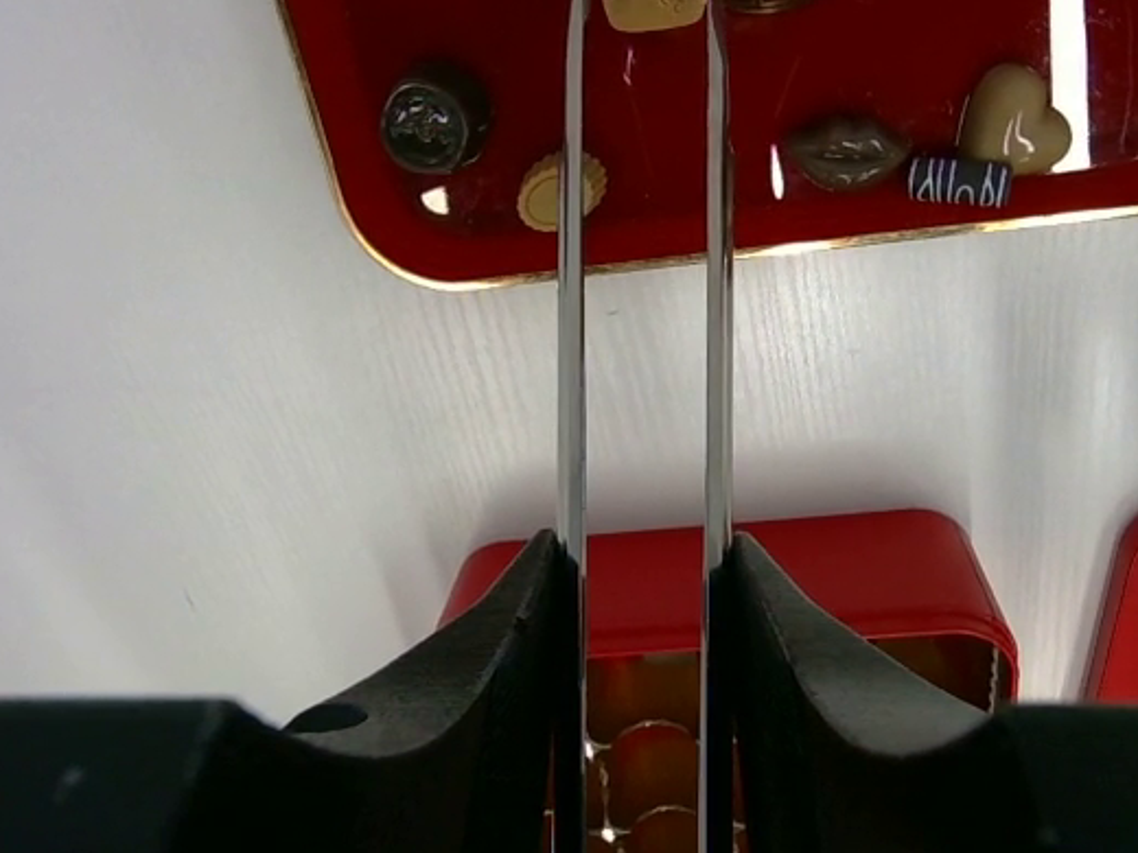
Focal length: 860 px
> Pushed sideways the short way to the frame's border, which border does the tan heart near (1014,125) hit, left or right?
Right.
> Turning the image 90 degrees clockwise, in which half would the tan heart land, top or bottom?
Bottom.
